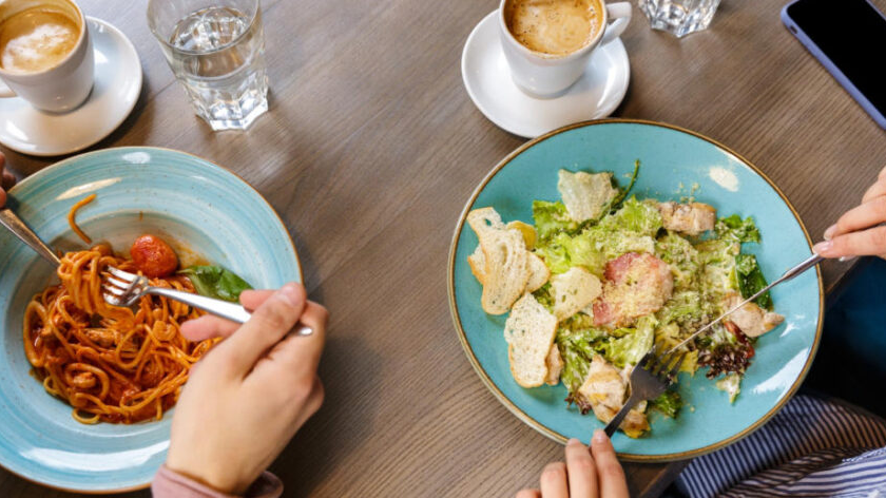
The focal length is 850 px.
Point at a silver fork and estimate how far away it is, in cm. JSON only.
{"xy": [142, 286], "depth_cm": 63.4}
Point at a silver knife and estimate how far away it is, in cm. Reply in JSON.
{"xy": [762, 291], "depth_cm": 61.8}
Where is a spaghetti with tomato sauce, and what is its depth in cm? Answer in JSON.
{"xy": [112, 338], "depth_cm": 65.9}
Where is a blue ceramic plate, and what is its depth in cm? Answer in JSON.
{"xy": [655, 179], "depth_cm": 66.1}
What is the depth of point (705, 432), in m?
0.595
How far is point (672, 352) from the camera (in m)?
0.613
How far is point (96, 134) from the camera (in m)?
0.684
